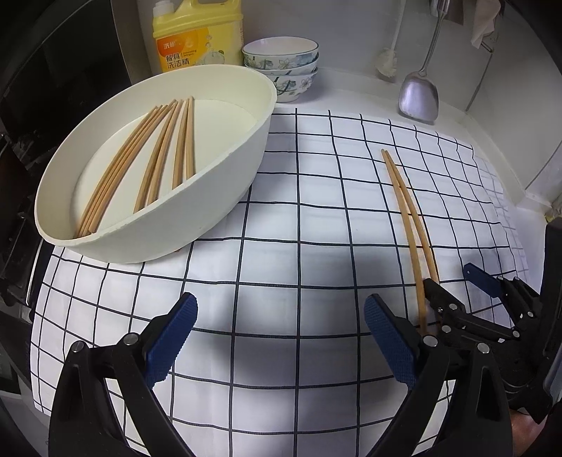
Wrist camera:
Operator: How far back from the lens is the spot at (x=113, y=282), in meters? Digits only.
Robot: 0.154
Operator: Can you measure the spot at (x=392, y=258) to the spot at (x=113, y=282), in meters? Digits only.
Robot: 0.260
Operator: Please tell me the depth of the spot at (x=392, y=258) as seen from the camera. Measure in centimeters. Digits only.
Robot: 17.8
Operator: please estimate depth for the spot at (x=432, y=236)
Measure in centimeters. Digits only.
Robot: 19.1
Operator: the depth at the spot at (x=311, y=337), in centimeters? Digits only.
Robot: 14.5
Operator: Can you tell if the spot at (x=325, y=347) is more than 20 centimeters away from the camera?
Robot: Nope
